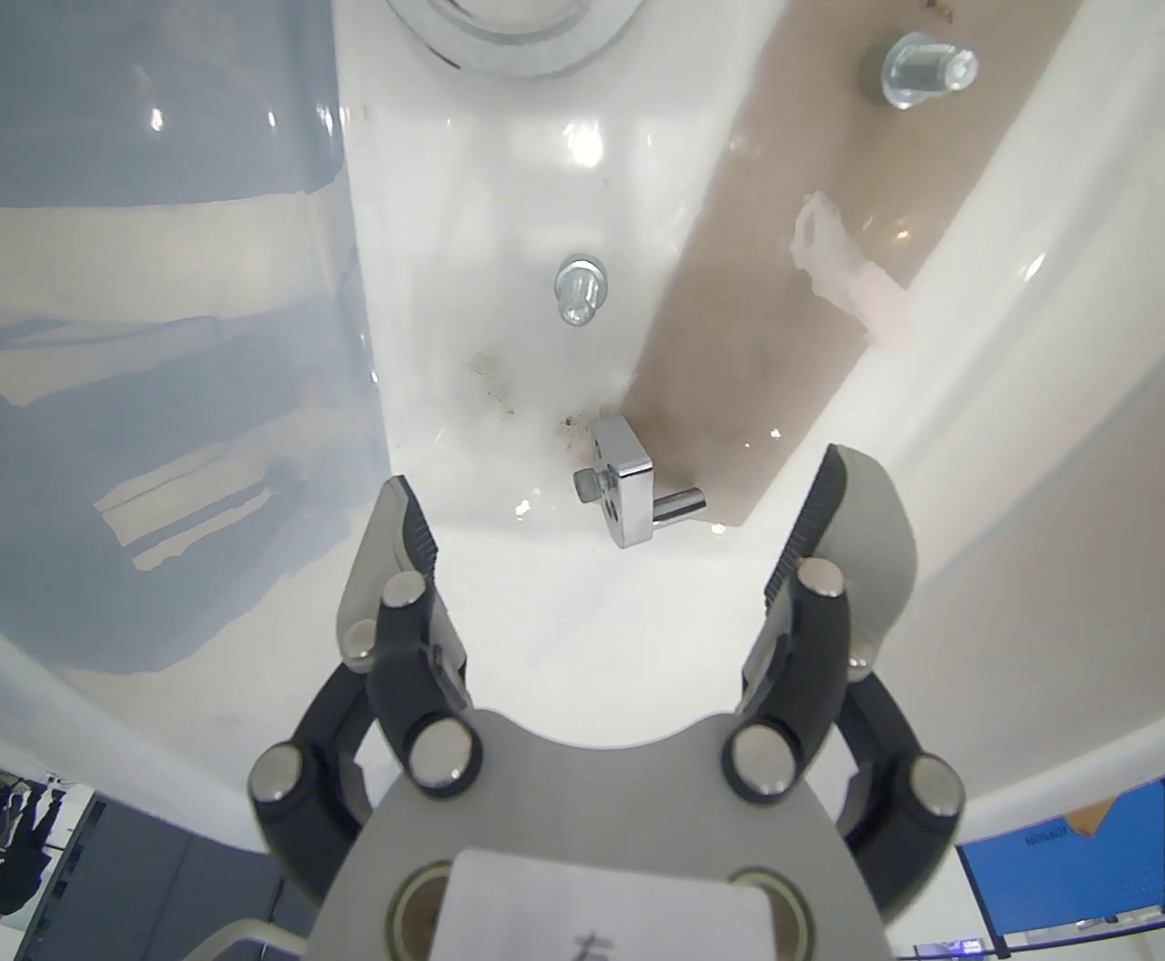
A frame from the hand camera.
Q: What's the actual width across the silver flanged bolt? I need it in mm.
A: 13 mm or so.
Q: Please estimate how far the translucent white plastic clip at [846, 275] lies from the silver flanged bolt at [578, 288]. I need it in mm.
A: roughly 68 mm
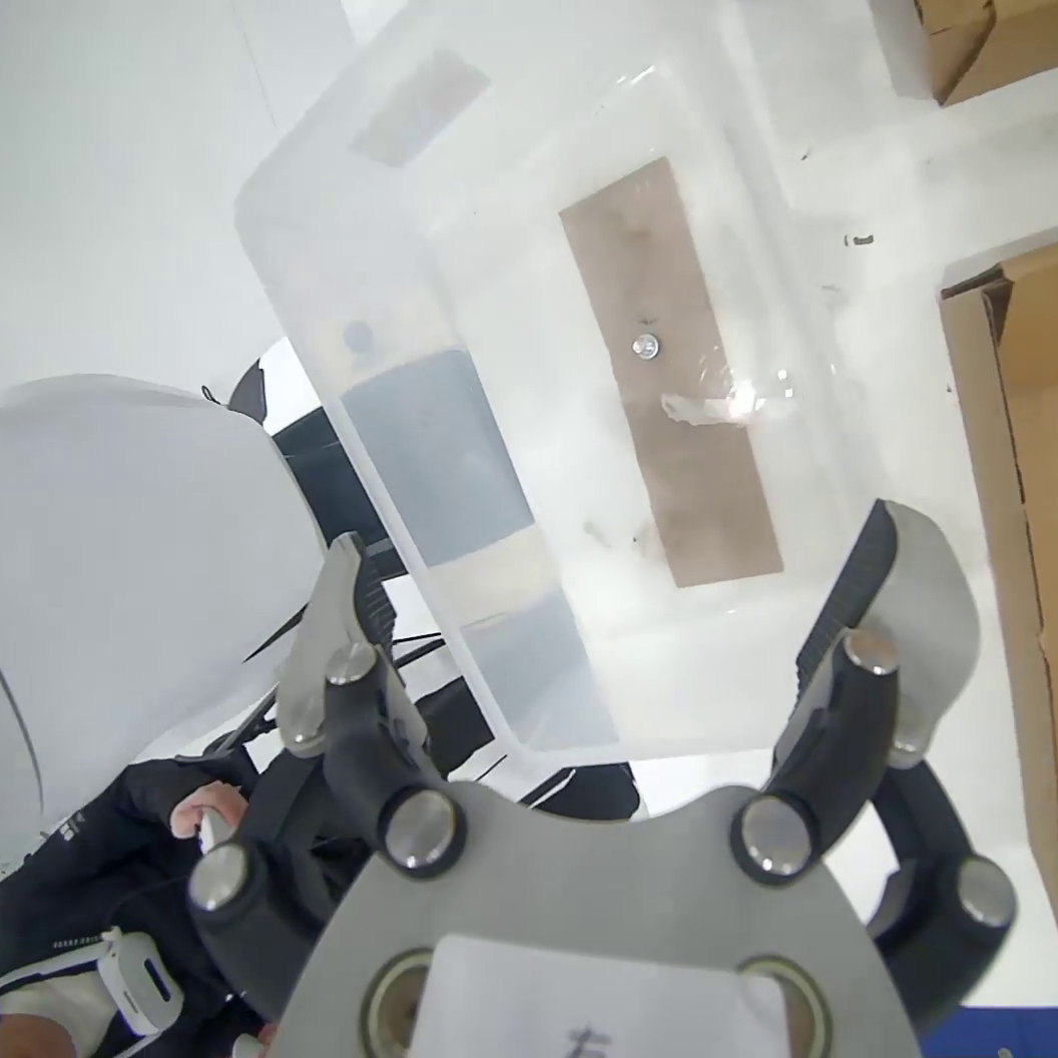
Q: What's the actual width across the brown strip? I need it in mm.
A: 56 mm or so.
